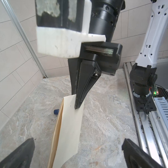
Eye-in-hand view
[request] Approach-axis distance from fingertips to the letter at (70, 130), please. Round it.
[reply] 6 cm.
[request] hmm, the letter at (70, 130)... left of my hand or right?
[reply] Left.
